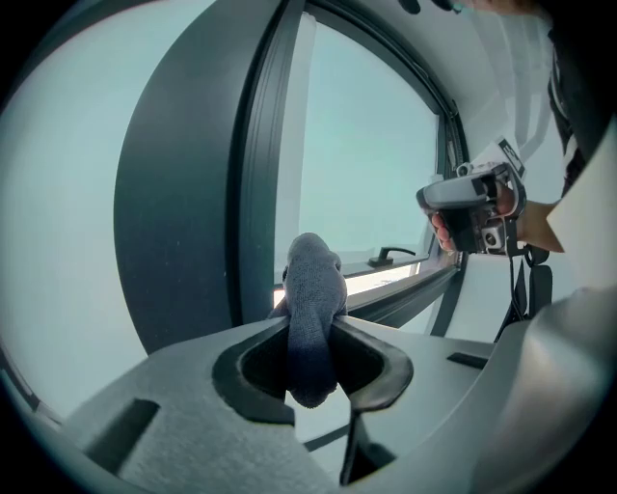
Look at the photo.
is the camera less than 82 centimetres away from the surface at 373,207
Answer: yes
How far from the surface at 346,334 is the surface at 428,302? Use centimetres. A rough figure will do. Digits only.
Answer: 45
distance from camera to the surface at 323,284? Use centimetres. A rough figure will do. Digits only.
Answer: 10
